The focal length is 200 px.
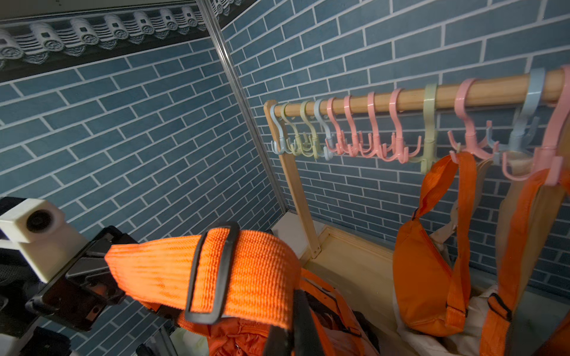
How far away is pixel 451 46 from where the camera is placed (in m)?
0.40

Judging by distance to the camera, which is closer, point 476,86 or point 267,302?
point 267,302

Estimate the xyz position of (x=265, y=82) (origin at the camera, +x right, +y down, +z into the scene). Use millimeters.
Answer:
(-85, -359, 759)

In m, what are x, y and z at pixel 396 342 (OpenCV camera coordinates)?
(0.276, 0.374, 0.506)

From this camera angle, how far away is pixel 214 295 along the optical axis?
88 millimetres

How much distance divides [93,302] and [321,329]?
11.88 inches

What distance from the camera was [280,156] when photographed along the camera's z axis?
60.7cm

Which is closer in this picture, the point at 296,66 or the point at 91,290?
the point at 91,290

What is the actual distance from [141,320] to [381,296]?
84.7 cm

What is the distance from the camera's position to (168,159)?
28.53 inches

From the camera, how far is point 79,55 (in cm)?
53.9

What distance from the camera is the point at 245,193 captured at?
3.218 feet

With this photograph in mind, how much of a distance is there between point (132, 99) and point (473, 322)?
100.6 cm

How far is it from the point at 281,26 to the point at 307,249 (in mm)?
718

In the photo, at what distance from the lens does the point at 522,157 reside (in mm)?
256

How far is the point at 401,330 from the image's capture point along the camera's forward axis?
1.642 feet
